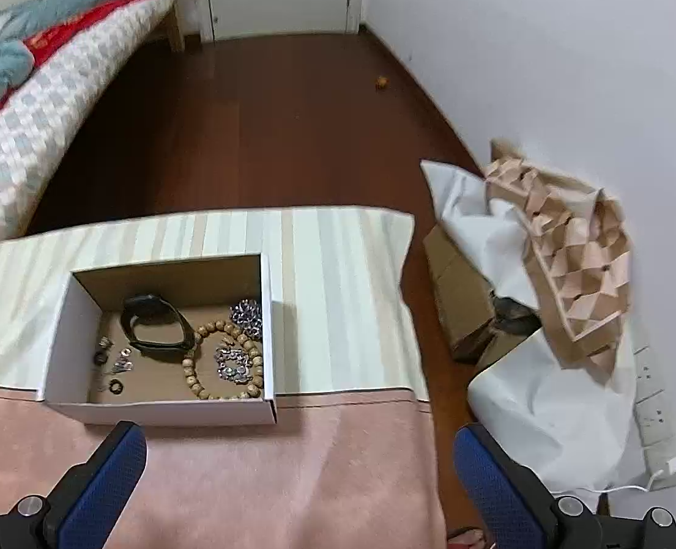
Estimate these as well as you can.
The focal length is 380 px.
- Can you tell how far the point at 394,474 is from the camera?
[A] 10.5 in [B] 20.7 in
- A
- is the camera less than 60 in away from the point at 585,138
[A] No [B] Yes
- B
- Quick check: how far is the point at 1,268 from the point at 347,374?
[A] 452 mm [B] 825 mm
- A
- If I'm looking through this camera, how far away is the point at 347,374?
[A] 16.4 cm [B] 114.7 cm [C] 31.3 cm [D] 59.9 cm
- C
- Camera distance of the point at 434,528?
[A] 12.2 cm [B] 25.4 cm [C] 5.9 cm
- B
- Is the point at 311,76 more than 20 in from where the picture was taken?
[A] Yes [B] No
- A
